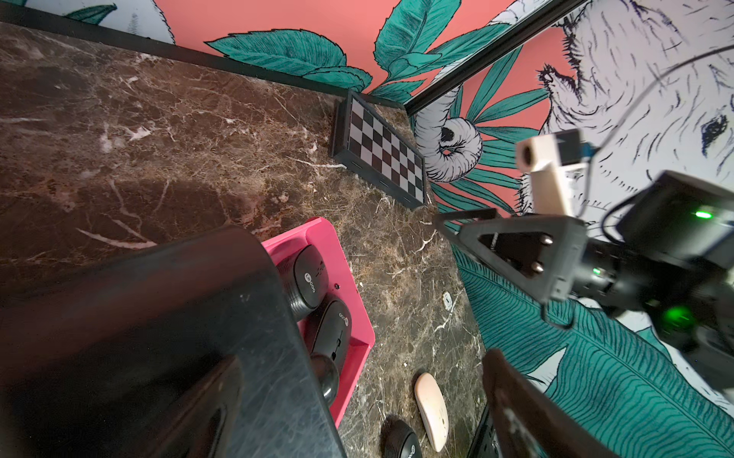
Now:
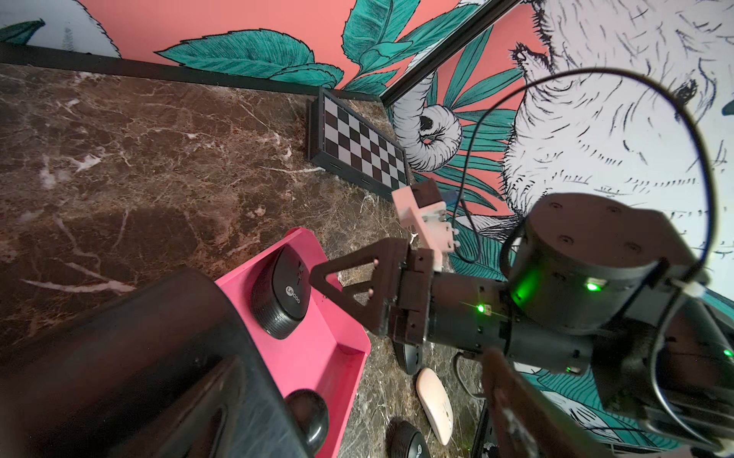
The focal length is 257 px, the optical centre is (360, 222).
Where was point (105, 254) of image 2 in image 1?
[146, 217]
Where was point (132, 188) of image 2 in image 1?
[174, 161]
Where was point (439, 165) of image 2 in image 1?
[456, 177]
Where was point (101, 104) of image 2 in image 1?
[155, 83]
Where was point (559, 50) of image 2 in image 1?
[588, 75]
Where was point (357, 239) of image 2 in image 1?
[370, 237]
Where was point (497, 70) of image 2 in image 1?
[523, 89]
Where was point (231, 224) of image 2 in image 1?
[257, 206]
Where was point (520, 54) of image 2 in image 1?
[547, 75]
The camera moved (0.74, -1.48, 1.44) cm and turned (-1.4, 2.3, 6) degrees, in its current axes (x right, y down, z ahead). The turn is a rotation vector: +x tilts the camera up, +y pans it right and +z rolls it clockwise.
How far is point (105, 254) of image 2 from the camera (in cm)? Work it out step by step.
Match in image 1: (146, 217)
Lens distortion: small
Corrected for the turn = (146, 217) rotated by (1.4, -2.3, -6) degrees = (128, 234)
Disparity in x = 128 - 105 = 23 px
Pixels from centre = 128 - 360 = -232 px
Depth = (focal length * move right - pixels from centre * move ahead) / disparity = (257 * 0.74 - (-232) * 1.44) / 23 = (190.18 - (-334.08)) / 23 = 524.26 / 23 = 22.8 cm
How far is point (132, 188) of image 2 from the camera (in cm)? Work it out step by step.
Match in image 1: (174, 161)
Lens distortion: small
Corrected for the turn = (174, 161) rotated by (1.4, -2.3, -6) degrees = (151, 173)
Disparity in x = 151 - 132 = 19 px
Pixels from centre = 151 - 360 = -209 px
Depth = (focal length * move right - pixels from centre * move ahead) / disparity = (257 * 0.74 - (-209) * 1.44) / 19 = (190.18 - (-300.96)) / 19 = 491.14 / 19 = 25.8 cm
